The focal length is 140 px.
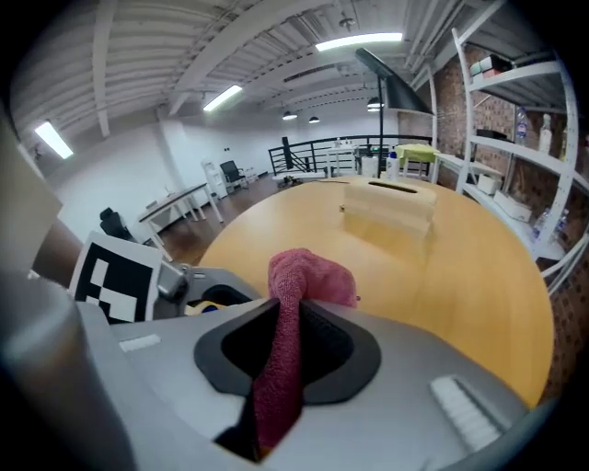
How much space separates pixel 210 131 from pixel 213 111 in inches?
26.34

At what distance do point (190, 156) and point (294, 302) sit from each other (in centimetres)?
441.0

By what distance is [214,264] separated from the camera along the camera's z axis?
0.318m

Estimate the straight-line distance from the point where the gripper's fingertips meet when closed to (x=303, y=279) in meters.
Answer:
0.021

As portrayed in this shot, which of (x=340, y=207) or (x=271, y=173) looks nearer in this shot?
(x=340, y=207)

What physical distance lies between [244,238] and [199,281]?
27.3 cm

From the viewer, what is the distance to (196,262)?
1.574 meters

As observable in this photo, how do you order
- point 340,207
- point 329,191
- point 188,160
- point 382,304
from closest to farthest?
point 382,304 → point 340,207 → point 329,191 → point 188,160

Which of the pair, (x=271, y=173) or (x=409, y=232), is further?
(x=271, y=173)

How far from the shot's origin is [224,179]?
3824mm

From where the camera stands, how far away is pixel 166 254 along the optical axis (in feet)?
5.682

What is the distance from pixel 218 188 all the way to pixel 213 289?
14.061ft

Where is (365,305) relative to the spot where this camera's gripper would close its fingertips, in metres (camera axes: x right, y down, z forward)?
(0.113, 0.056, 0.066)

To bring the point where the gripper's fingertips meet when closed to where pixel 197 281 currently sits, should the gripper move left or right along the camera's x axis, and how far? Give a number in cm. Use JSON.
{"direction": "left", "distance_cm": 9.0}

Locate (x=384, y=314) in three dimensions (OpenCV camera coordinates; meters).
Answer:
(0.127, 0.116, 0.155)

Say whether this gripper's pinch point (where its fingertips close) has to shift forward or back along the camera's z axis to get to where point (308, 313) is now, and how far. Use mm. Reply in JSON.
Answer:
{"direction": "back", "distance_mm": 22}

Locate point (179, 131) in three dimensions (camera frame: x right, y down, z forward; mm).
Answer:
(-2871, -2527, 2452)

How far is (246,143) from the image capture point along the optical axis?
4205 millimetres

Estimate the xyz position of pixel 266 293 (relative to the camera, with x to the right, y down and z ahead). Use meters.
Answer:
(-0.045, 0.110, 0.226)

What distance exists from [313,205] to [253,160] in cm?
501.9

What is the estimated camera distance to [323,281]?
0.116m

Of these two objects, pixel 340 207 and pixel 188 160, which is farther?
pixel 188 160

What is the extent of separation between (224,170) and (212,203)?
1.944 metres

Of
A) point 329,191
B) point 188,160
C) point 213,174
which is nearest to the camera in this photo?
point 329,191

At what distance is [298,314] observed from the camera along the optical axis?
0.305 feet

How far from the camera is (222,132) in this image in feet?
11.339

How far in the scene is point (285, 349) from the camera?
80 millimetres
